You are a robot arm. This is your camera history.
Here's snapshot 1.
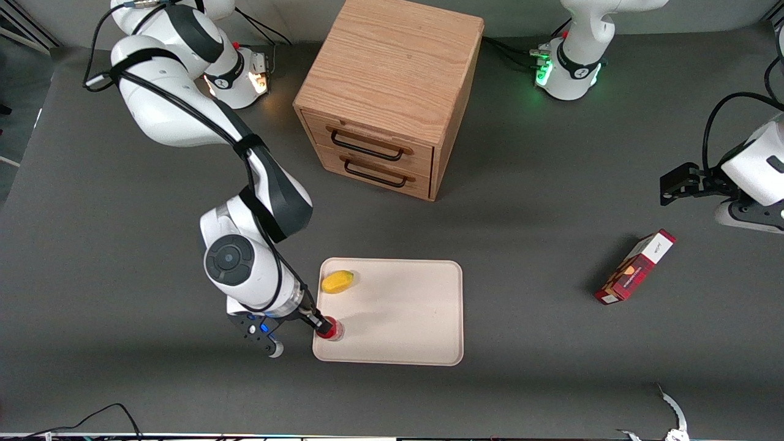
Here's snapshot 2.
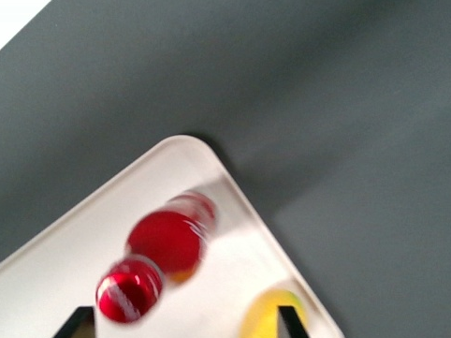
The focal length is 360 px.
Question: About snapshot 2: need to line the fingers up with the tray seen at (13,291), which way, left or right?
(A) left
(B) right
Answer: A

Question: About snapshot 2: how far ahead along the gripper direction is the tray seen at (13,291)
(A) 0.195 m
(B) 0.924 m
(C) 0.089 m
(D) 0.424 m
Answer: A

